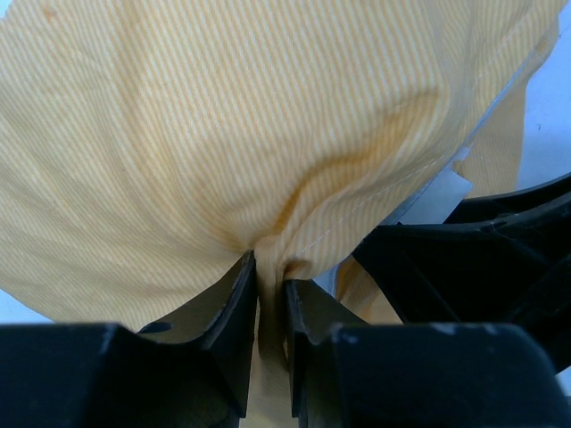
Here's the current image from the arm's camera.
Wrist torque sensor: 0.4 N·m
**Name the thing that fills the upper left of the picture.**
A pale yellow striped cloth

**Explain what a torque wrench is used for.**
A torque wrench is used to tighten bolts or nuts to a specific torque.

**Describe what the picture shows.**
A black gripper is pinching a fold of pale yellow striped fabric above a light-coloured surface.

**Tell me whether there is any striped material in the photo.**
Yes, there is striped material in the photo.

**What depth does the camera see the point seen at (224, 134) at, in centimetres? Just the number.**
11.8

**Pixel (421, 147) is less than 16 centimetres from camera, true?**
yep

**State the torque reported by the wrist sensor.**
0.4 N·m

